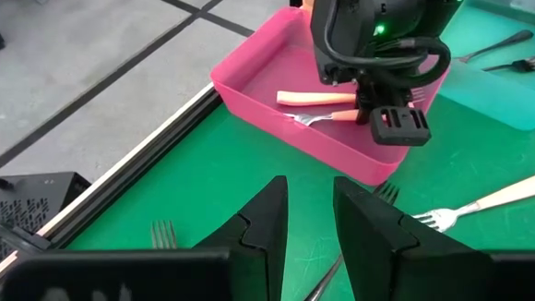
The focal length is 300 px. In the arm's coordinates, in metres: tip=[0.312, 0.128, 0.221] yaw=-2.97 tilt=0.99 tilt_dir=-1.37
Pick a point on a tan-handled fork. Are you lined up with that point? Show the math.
Tan-handled fork: pixel (440, 218)
Where the gripper would land if it went straight down: (304, 295)
Offset right in the image ~ 0.152 m
Offset up in the image ~ 0.072 m
Image right, in the arm's axes = (cos(yaw), sin(yaw)) = (cos(-2.97), sin(-2.97)) = (-0.985, -0.171)
Image up, in the arm's axes = (-sin(yaw), cos(yaw)) = (0.171, -0.985)
Move = offset right * image right + offset up * image up = 0.152 * (-0.985, -0.171) + 0.072 * (0.171, -0.985) = (-0.137, -0.097) m
Target = tip + move = (0.312, 0.128) + (-0.137, -0.097) = (0.175, 0.031) m
Distance to move = sqrt((-0.137)**2 + (-0.097)**2) = 0.168 m
Lined up (within 0.02 m)? 0.168 >= 0.02, so no
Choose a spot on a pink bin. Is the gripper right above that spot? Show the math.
Pink bin: pixel (270, 66)
Where the gripper would land if it went straight down: (304, 295)
Offset right in the image ~ -0.038 m
Offset up in the image ~ 0.323 m
Image right, in the arm's axes = (cos(yaw), sin(yaw)) = (cos(-2.97), sin(-2.97)) = (-0.985, -0.171)
Image up, in the arm's axes = (-sin(yaw), cos(yaw)) = (0.171, -0.985)
Move = offset right * image right + offset up * image up = -0.038 * (-0.985, -0.171) + 0.323 * (0.171, -0.985) = (0.093, -0.312) m
Target = tip + move = (0.312, 0.128) + (0.093, -0.312) = (0.405, -0.184) m
Distance to move = sqrt(0.093**2 + (-0.312)**2) = 0.326 m
Lined up (within 0.02 m)? 0.326 >= 0.02, so no
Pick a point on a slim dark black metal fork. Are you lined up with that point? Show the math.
Slim dark black metal fork: pixel (161, 227)
Where the gripper would land if it went straight down: (304, 295)
Offset right in the image ~ -0.156 m
Offset up in the image ~ 0.069 m
Image right, in the arm's axes = (cos(yaw), sin(yaw)) = (cos(-2.97), sin(-2.97)) = (-0.985, -0.171)
Image up, in the arm's axes = (-sin(yaw), cos(yaw)) = (0.171, -0.985)
Move = offset right * image right + offset up * image up = -0.156 * (-0.985, -0.171) + 0.069 * (0.171, -0.985) = (0.165, -0.041) m
Target = tip + move = (0.312, 0.128) + (0.165, -0.041) = (0.477, 0.087) m
Distance to move = sqrt(0.165**2 + (-0.041)**2) = 0.170 m
Lined up (within 0.02 m)? 0.170 >= 0.02, so no
